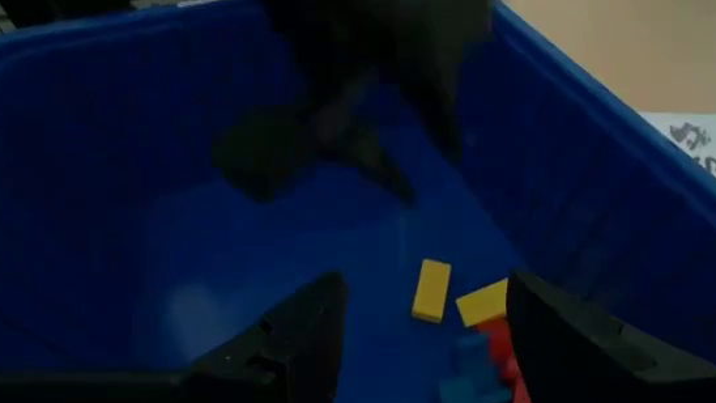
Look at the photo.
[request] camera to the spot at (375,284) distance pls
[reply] Roughly 43.6 cm.
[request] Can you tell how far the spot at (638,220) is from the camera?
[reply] Roughly 29.3 cm.
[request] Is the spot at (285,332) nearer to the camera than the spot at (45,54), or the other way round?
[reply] The spot at (285,332).
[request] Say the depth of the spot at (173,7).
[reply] Roughly 39.0 cm.
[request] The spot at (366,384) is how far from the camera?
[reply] Roughly 37.3 cm.
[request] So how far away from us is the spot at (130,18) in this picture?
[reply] Roughly 37.9 cm.
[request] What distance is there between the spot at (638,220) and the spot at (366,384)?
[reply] Roughly 25.7 cm.
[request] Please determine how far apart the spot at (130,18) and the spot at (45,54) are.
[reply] Roughly 7.2 cm.
